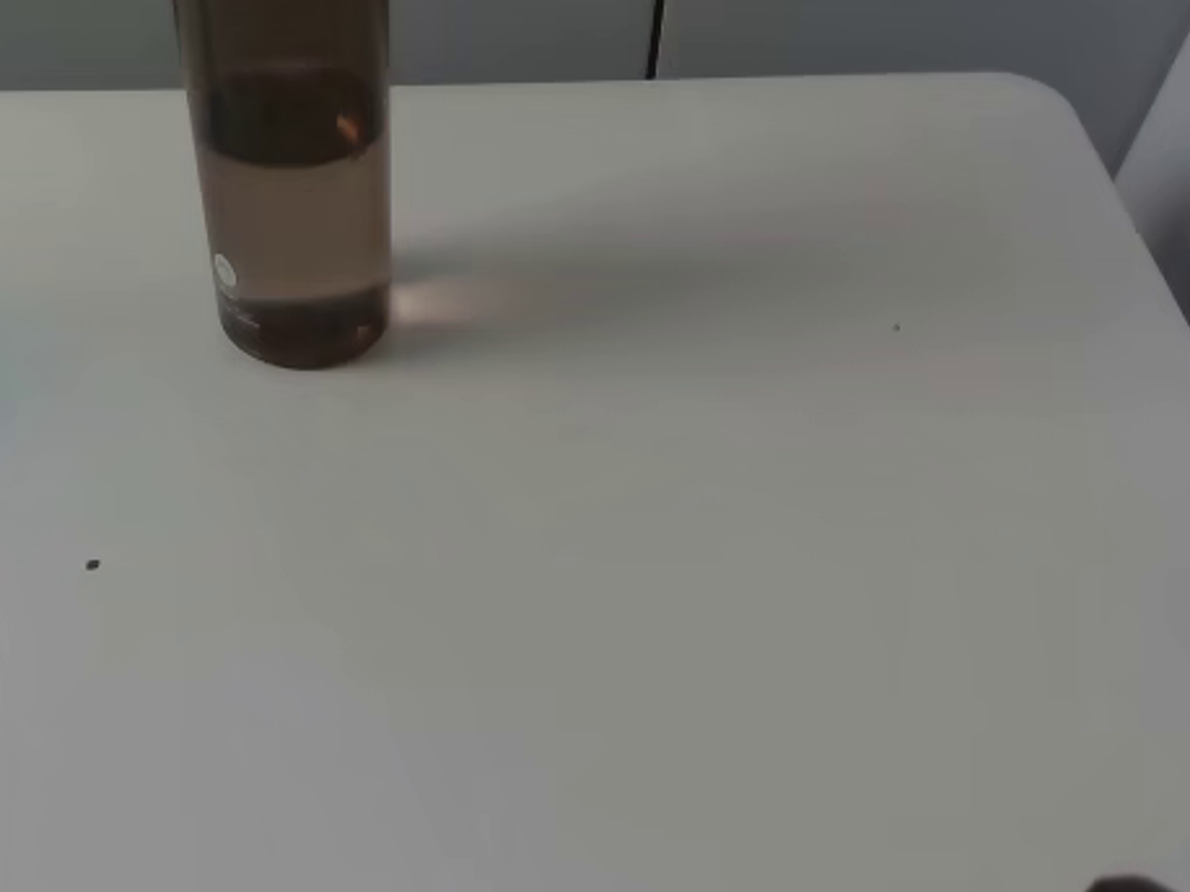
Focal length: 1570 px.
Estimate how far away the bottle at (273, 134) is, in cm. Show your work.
Physical size ~ 6.2 cm
Edge pixels: (192, 135), (387, 133)
Size in pixels = sqrt((387 - 192)**2 + (135 - 133)**2) = 195 px
Distance = focal length * physical size / size in pixels = 1570 * 6.2 / 195 = 49.9 cm
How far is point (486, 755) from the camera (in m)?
0.45
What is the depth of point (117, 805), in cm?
43.7
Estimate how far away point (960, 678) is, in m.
0.47
